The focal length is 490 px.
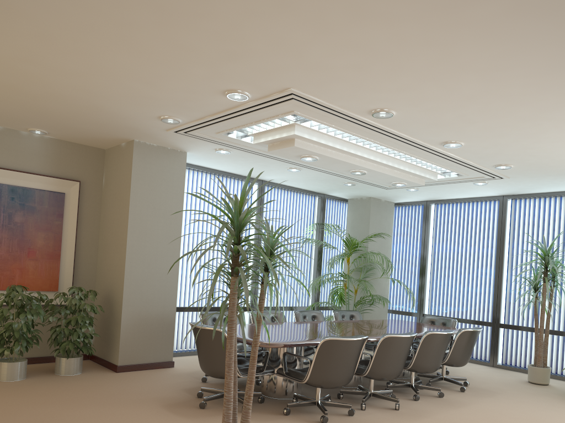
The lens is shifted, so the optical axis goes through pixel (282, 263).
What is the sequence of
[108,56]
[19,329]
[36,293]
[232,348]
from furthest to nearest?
[36,293], [19,329], [108,56], [232,348]

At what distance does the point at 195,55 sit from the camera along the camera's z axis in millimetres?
3672

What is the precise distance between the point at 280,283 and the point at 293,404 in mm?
4361

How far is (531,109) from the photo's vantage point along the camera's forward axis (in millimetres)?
4324

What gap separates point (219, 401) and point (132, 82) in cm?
331

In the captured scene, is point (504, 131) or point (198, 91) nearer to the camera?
point (198, 91)

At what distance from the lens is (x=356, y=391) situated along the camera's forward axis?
5.65m

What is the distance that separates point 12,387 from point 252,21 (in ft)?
14.9

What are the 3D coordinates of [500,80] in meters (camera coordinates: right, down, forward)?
(1.68, -1.41, 3.75)

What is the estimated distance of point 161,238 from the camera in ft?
21.8

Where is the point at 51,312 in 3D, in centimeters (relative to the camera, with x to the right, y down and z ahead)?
(-288, 61, 606)

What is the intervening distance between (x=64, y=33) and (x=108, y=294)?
3903mm

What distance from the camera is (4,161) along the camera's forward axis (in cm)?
617

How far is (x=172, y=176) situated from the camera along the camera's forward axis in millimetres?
6736

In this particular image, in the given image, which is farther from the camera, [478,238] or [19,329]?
[478,238]

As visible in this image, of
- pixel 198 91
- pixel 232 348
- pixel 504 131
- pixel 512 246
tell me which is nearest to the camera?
pixel 232 348

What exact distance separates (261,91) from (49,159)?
3.69m

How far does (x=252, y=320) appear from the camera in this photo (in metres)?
6.83

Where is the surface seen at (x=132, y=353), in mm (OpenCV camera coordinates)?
(-1985, 1199, 6422)

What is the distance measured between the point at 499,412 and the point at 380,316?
4.55 metres

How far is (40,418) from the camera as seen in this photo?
435 cm

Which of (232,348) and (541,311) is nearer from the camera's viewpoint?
(232,348)

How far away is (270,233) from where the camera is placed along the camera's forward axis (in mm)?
2928
